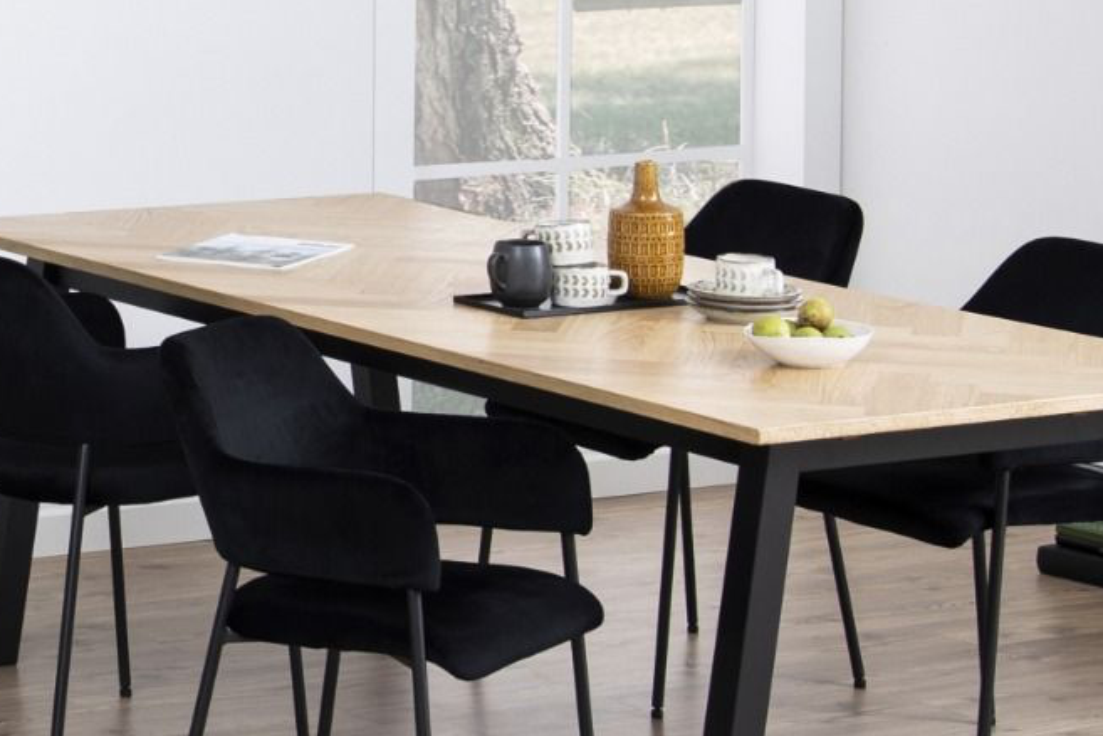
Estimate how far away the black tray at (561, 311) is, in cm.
534.8
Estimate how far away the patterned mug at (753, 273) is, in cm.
530.9
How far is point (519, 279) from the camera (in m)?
5.277
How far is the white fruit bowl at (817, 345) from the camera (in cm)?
480.5
